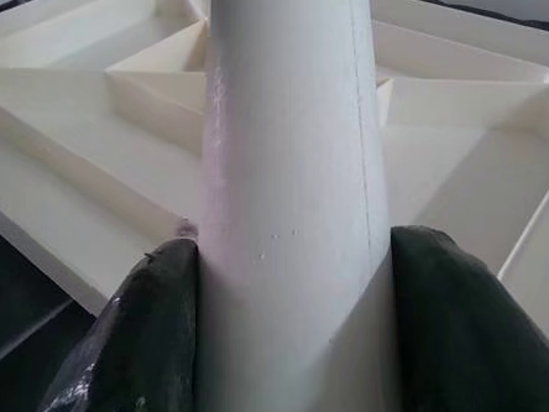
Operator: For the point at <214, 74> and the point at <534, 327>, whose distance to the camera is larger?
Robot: The point at <214, 74> is deeper.
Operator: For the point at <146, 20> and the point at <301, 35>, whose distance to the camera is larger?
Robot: The point at <146, 20> is deeper.
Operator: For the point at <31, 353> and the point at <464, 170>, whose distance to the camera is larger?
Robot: The point at <464, 170> is deeper.
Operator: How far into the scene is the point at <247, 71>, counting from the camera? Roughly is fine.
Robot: Roughly 3 inches.
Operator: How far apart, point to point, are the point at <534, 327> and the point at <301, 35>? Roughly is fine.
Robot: 2 inches or so.
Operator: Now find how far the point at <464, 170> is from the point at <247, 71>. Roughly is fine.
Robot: Roughly 8 inches in a straight line.
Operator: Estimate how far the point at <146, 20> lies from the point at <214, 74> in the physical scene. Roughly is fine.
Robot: They're about 15 inches apart.
